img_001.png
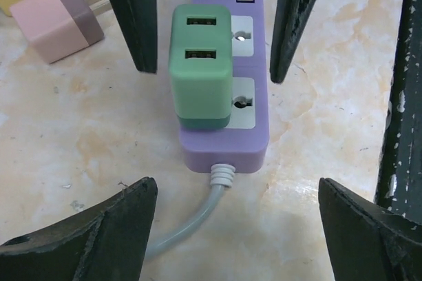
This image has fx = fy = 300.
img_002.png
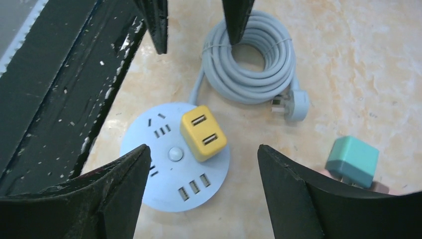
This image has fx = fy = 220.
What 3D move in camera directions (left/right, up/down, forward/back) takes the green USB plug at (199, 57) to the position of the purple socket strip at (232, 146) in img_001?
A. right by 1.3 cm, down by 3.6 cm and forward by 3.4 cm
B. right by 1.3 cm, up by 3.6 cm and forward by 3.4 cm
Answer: A. right by 1.3 cm, down by 3.6 cm and forward by 3.4 cm
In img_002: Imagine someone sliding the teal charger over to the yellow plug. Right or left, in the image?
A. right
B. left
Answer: B. left
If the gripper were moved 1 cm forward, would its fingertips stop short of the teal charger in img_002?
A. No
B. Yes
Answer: B. Yes
